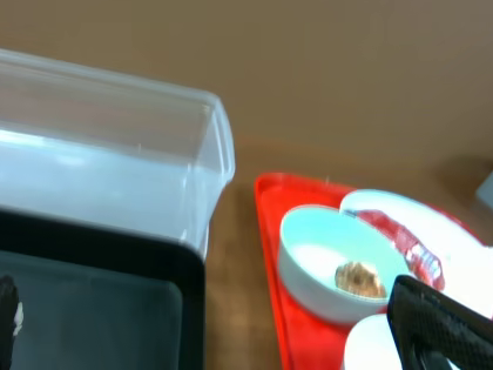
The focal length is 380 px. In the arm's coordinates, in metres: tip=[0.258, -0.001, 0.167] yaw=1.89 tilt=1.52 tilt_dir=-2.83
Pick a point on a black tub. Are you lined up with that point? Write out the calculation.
Black tub: pixel (101, 305)
Spot straight below the gripper: below the picture
Offset right in the picture ≈ -0.041 m
Offset up in the picture ≈ 0.131 m
Picture right, in the arm's axes = (cos(yaw), sin(yaw)) = (cos(1.89), sin(1.89)) = (-0.314, 0.949)
Picture up, in the arm's axes = (-sin(yaw), cos(yaw)) = (-0.949, -0.314)
Move = offset right × picture right + offset up × picture up = -0.041 × (-0.314, 0.949) + 0.131 × (-0.949, -0.314) = (-0.111, -0.080) m
Goal = tip + move = (0.258, -0.001) + (-0.111, -0.080) = (0.147, -0.081) m
Length of the move = √((-0.111)² + (-0.080)²) = 0.137 m
Lined up (within 0.02 m)? 0.137 ≥ 0.02, so no
